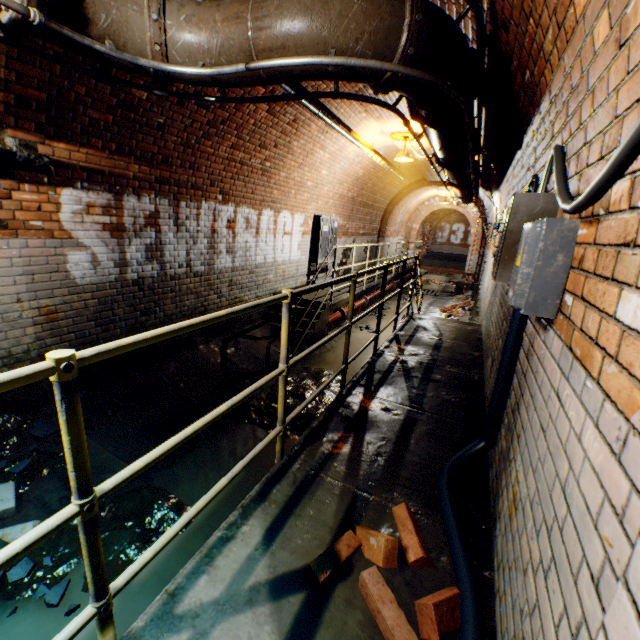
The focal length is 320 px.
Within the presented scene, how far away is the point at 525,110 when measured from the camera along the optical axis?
2.38 meters

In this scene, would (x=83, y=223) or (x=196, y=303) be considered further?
(x=196, y=303)

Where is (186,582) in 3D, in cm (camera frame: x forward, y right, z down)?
(151, -63, 124)

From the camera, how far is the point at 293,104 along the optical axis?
208 inches

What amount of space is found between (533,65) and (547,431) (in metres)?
2.10

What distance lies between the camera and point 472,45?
286cm

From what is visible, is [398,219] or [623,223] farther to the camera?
[398,219]

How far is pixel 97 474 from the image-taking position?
3148mm

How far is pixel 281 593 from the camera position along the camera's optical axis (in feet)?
4.90

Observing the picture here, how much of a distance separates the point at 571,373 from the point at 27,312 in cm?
463

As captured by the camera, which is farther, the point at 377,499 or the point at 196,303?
the point at 196,303

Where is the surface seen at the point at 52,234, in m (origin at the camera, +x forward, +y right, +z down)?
(3.48, -2.91, -0.93)

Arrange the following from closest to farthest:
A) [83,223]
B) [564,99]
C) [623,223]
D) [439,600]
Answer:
[623,223] < [439,600] < [564,99] < [83,223]

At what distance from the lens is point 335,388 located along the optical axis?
537 centimetres

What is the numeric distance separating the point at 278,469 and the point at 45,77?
13.2ft

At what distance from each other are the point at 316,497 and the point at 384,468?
575 millimetres

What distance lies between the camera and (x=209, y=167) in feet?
16.6

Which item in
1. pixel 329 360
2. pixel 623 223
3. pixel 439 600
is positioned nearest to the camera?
pixel 623 223

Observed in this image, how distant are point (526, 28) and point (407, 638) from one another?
10.2 feet

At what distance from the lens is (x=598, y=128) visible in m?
1.12

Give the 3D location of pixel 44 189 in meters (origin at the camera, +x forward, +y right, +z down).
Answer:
(3.32, -2.86, -1.35)

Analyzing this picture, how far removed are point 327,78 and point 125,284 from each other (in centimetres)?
368

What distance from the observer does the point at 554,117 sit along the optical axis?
1.72 metres
